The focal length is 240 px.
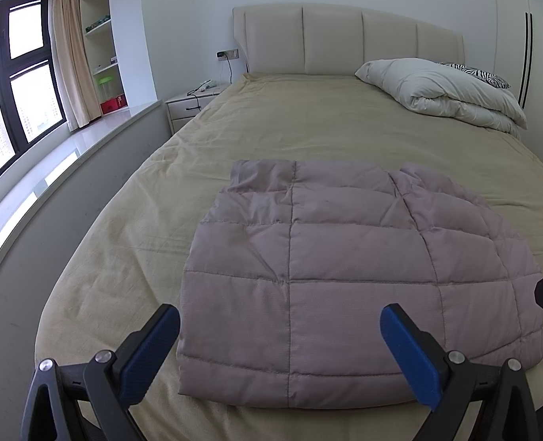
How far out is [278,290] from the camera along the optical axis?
216mm

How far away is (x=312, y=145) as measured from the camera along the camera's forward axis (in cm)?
60.1

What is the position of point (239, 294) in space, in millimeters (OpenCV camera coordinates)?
(-29, 67, 211)

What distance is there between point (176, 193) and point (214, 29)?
1.809 metres

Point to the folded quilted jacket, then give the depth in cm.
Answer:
(342, 277), 22.5 cm

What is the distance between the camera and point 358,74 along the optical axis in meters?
1.389

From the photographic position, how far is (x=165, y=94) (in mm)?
1655

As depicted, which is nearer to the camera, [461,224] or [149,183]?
[461,224]

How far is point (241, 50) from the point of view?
1.579 meters

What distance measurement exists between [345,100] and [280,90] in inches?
14.19

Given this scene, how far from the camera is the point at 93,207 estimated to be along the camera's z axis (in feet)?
3.477

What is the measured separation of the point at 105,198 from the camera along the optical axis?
116.0 cm

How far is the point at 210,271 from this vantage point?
0.739 feet

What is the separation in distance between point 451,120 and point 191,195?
1.135 m

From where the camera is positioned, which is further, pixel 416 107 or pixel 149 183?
pixel 416 107

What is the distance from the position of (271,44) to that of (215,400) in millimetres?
1913

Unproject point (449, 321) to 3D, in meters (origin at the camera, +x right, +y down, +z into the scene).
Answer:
(0.187, 0.104, 0.187)

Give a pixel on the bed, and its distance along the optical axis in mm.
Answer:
(318,126), 709 mm

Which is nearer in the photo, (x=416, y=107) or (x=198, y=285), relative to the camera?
(x=198, y=285)
